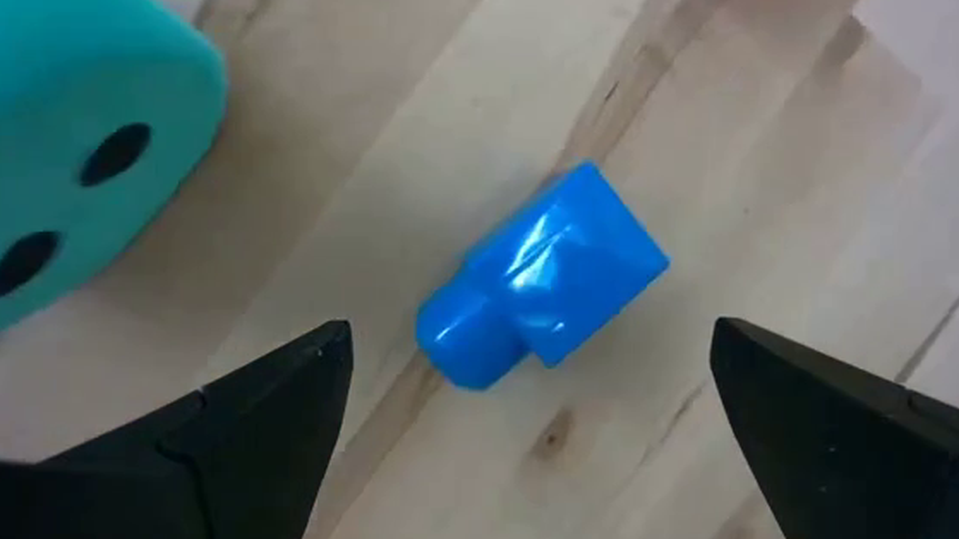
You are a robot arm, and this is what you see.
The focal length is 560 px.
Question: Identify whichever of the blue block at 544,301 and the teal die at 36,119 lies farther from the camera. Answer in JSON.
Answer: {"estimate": "blue block"}

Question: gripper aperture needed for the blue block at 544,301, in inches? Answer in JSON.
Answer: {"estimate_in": 1.3}

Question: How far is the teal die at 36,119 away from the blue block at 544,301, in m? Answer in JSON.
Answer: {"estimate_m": 0.097}

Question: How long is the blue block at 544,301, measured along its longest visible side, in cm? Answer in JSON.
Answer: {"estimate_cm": 5.9}

